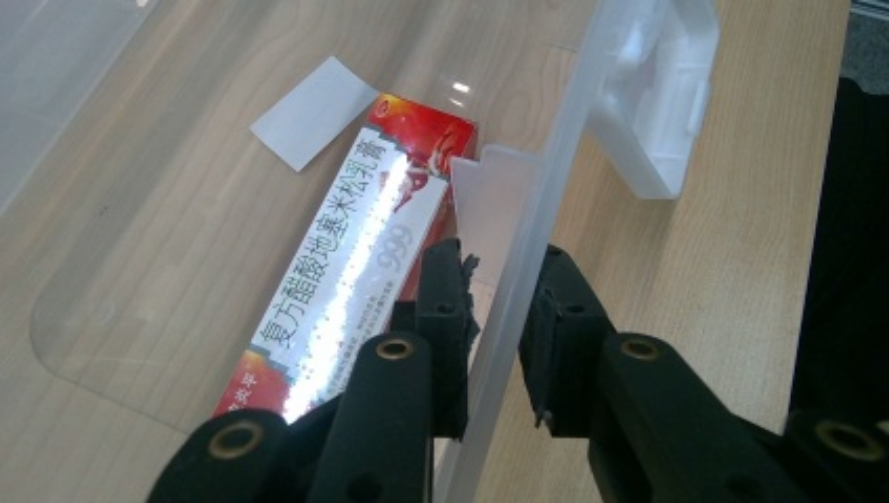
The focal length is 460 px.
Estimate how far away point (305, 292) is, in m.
0.163
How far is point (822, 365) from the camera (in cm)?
23.2
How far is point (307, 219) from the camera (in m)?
0.191
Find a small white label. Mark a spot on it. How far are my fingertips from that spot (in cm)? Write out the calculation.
Where the fingertips would meet: pixel (483, 281), depth ≈ 11.4 cm
Small white label: pixel (315, 112), depth ≈ 20.5 cm
Forward = object depth − fingertip depth = 20.5 − 11.4 = 9.1 cm
Right of the fingertips ≈ -6.8 cm
Down from the fingertips ≈ -7.1 cm
Distance = √(forward² + right² + down²) = √(9.1² + (-6.8)² + (-7.1)²) = 13.4 cm
